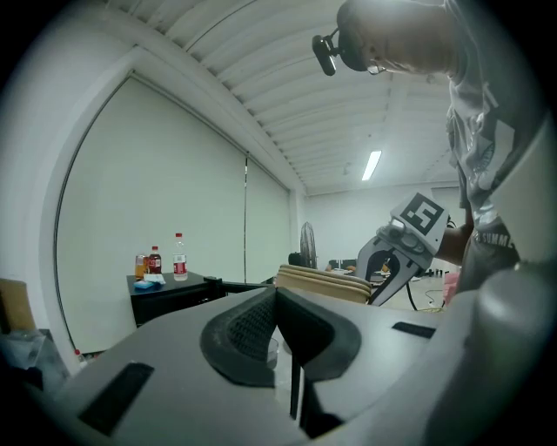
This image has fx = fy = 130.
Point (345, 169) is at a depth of 2.4 m.
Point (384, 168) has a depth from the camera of 2.5 m.
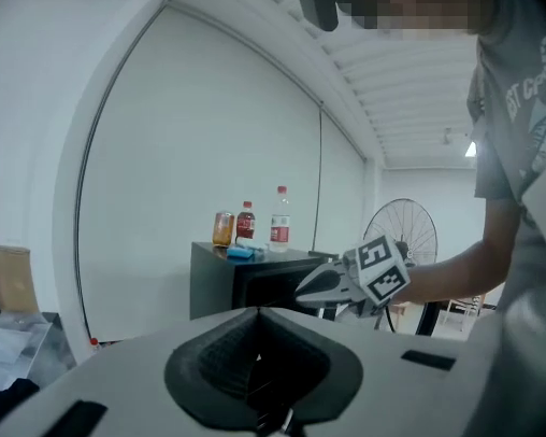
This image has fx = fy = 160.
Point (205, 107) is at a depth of 0.8 m.
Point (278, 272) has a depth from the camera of 0.4 m.
